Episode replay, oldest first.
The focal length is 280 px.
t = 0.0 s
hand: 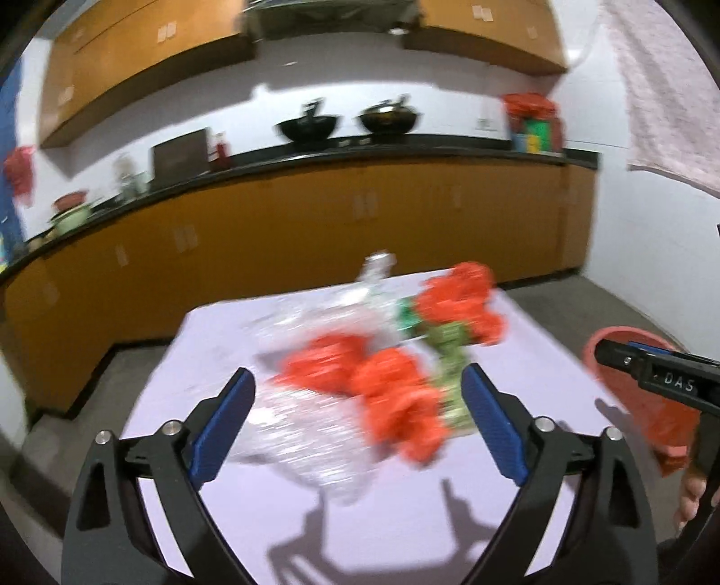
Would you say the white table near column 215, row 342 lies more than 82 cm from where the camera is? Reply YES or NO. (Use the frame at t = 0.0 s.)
NO
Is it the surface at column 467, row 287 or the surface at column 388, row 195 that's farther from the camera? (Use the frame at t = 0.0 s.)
surface at column 388, row 195
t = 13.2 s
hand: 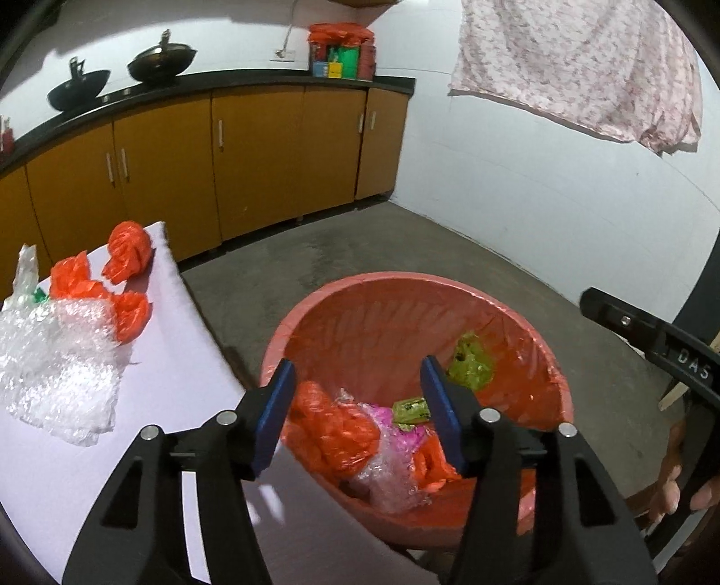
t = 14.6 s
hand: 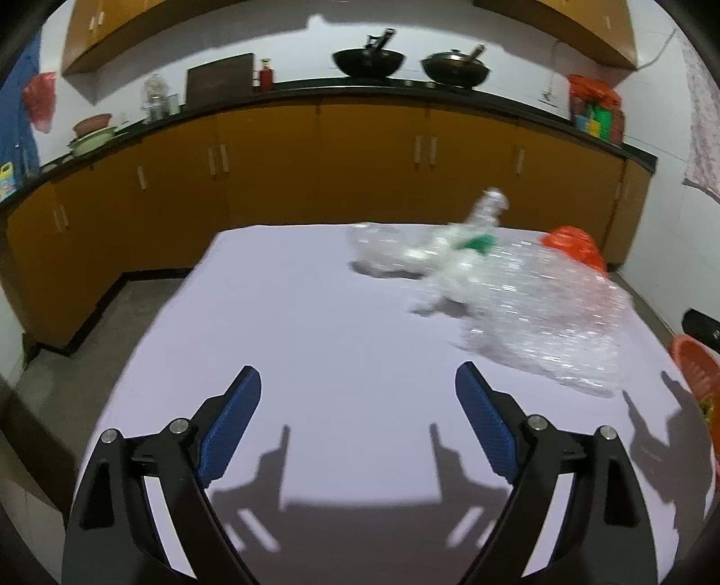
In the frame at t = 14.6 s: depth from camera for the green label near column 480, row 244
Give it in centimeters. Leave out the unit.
28.0
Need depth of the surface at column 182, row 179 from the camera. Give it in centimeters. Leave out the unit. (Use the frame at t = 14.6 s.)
88.3
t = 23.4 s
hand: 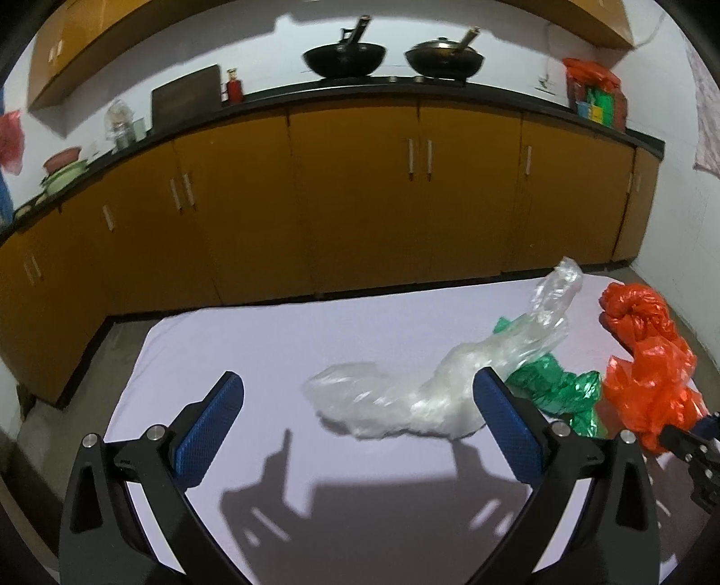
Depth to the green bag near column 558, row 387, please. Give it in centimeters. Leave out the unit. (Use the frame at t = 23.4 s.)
14.7
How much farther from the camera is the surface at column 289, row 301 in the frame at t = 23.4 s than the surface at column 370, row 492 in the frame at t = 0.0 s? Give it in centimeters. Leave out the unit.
85.6
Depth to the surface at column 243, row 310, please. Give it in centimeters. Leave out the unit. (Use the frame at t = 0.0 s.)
50.3
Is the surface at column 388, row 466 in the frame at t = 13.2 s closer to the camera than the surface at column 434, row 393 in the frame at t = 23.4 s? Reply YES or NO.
NO
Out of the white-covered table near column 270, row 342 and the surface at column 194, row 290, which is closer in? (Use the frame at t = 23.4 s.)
white-covered table near column 270, row 342
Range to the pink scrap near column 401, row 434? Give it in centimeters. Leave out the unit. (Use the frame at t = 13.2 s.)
30.8
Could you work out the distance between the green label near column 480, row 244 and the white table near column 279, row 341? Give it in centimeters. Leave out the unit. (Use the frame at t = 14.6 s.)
22.8
